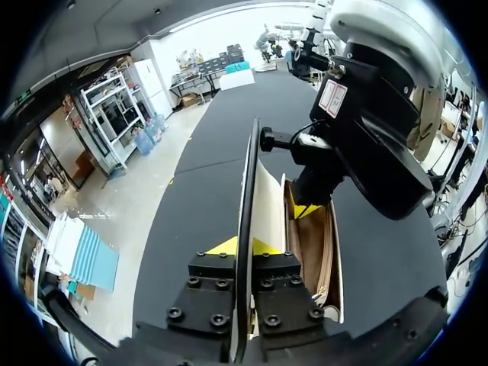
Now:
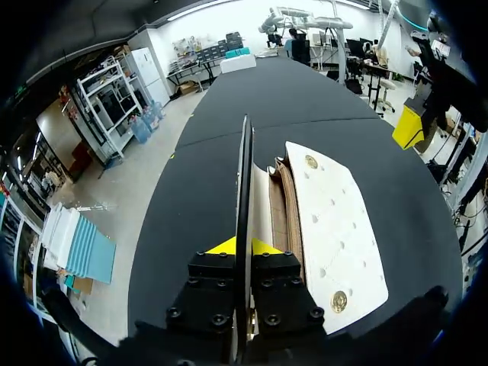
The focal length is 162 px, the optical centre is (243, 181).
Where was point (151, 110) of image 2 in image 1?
[154, 123]
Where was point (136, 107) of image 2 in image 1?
[139, 119]
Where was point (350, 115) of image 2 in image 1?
hidden
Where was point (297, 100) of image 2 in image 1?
[290, 123]
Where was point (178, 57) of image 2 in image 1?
[181, 69]
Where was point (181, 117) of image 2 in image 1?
[183, 130]
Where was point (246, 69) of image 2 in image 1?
[245, 85]
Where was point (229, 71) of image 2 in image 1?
[228, 88]
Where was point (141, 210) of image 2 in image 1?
[144, 222]
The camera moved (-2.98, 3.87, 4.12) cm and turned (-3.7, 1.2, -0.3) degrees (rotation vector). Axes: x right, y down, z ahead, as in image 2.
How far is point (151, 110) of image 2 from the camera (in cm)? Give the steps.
In image 1: (154, 123)
Lens distortion: too large to triangulate
Depth by eye ≈ 280.3 cm
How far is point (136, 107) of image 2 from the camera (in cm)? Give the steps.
In image 1: (139, 119)
Lens distortion: too large to triangulate
Depth by eye ≈ 290.7 cm
